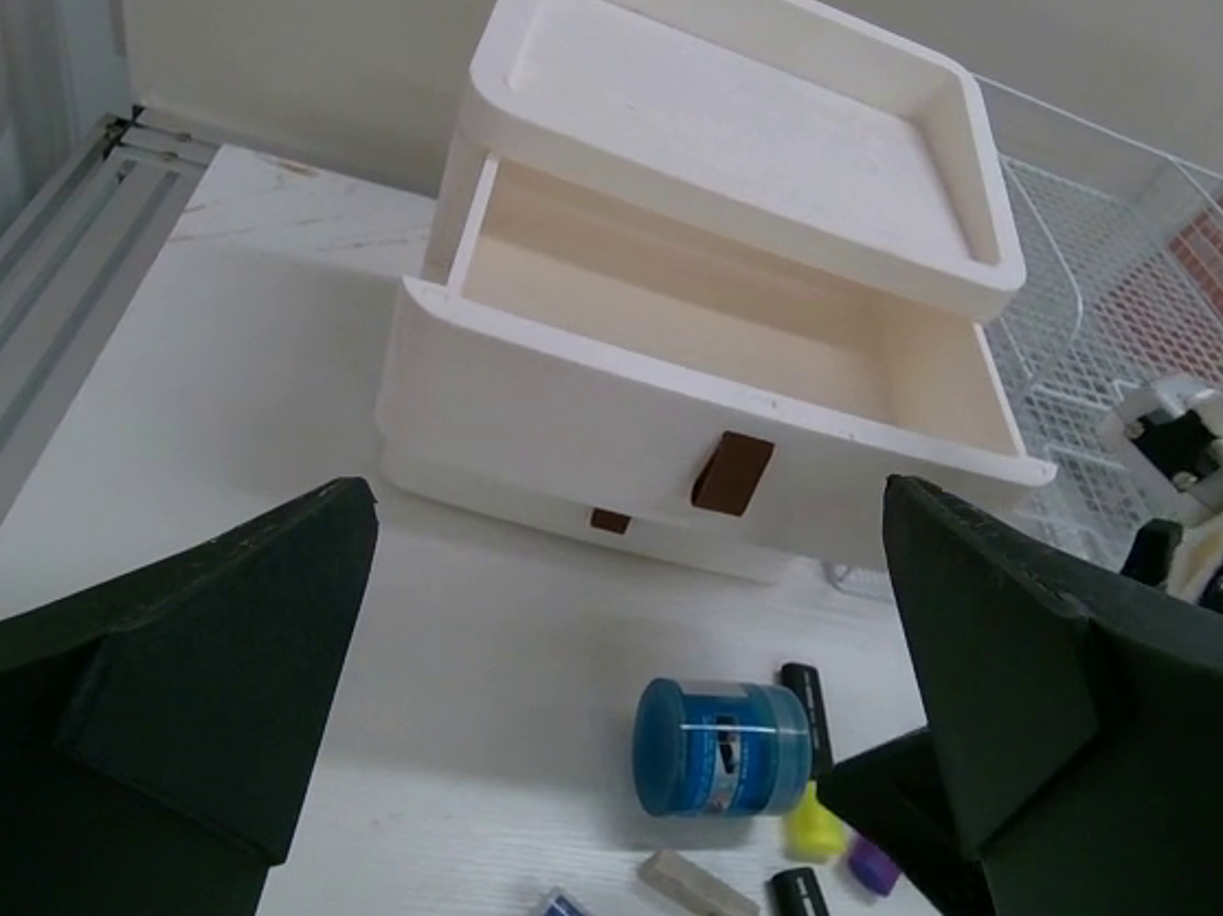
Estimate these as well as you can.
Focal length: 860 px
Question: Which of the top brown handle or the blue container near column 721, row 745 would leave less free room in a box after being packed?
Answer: The blue container

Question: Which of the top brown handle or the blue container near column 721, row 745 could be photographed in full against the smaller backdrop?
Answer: The top brown handle

